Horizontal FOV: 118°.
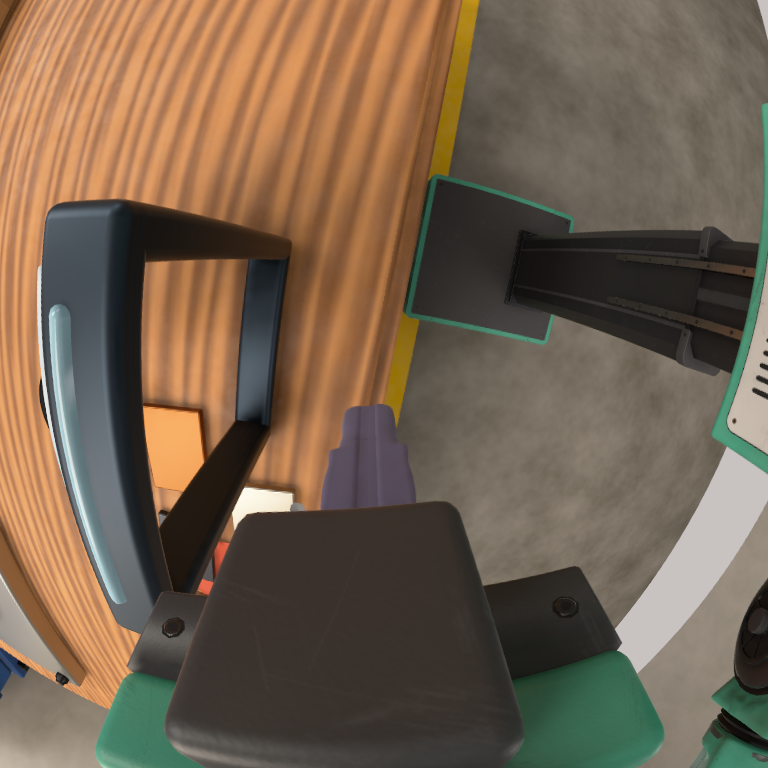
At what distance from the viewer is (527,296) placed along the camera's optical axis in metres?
0.86

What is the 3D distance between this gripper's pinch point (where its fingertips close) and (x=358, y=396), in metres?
0.31

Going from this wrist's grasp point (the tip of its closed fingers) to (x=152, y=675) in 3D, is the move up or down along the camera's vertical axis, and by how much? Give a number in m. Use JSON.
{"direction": "down", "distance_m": 0.030}

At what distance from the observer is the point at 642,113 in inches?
38.46

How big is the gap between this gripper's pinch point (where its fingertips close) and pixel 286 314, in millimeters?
310

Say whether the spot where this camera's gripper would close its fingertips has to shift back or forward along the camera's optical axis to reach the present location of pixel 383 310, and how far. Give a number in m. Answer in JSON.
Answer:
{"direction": "forward", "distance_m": 0.280}

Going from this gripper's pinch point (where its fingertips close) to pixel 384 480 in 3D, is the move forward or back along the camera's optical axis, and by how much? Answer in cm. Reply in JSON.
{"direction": "back", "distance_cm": 6.0}

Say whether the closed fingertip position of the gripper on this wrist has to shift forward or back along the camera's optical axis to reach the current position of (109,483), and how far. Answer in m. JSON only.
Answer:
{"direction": "back", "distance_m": 0.034}

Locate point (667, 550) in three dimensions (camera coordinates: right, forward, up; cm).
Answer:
(181.4, 174.1, -106.6)

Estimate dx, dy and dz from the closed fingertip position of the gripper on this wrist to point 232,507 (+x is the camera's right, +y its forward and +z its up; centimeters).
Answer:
(-13.6, 15.1, -9.9)

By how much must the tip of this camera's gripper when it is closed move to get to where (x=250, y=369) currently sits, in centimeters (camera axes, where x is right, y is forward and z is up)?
(-15.8, 27.2, 3.5)

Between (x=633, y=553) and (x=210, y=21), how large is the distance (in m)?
2.67

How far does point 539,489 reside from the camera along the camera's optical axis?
148.2 centimetres

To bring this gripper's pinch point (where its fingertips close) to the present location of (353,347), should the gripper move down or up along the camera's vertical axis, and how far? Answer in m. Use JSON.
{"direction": "up", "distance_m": 0.062}

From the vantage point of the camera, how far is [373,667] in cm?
2.6

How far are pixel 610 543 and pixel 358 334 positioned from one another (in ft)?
6.47

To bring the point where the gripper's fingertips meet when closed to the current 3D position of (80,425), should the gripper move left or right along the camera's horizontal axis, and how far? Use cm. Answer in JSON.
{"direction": "left", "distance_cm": 12.5}

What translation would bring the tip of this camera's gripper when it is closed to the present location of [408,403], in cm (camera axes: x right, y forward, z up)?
(9.3, 115.6, -5.2)

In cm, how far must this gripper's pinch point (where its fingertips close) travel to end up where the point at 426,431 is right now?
121.6

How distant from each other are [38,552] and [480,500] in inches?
61.08
